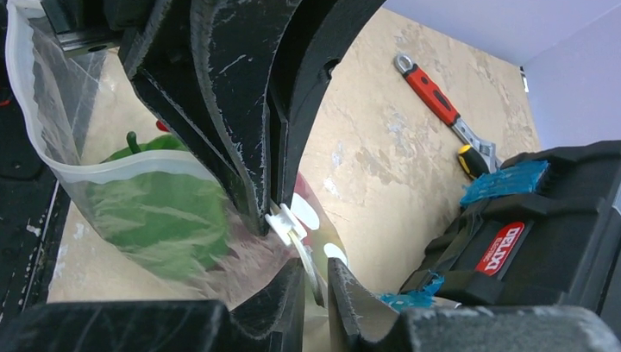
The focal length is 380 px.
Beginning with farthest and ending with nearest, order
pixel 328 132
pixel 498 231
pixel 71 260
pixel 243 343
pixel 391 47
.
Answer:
pixel 391 47 → pixel 328 132 → pixel 498 231 → pixel 71 260 → pixel 243 343

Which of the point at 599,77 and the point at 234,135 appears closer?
the point at 234,135

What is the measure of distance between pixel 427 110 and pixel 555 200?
0.865 feet

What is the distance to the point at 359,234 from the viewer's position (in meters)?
0.431

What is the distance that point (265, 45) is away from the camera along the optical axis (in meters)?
0.081

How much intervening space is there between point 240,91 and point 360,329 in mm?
61

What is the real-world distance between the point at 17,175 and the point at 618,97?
811mm

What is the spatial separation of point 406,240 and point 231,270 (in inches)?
11.50

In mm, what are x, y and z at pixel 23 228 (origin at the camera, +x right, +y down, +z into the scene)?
(-221, 40, 292)

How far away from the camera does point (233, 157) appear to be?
11.8cm

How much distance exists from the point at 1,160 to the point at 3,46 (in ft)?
0.338

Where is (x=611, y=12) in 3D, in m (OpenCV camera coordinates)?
(0.525, -0.285, 0.625)

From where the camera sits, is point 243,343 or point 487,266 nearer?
point 243,343

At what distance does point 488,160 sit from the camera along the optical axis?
56.5 cm

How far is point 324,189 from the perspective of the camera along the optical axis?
0.431m

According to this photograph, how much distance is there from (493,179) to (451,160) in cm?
13.3

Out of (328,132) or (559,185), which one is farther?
(328,132)

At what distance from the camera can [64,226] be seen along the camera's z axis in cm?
30.7

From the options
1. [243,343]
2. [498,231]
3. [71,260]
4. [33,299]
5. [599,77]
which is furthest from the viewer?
[599,77]

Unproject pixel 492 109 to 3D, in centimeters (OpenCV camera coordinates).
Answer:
(32.2, -11.8, 64.8)

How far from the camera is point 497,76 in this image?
691 mm

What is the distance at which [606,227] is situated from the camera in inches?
11.45

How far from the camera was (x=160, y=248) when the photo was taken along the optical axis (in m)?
0.209
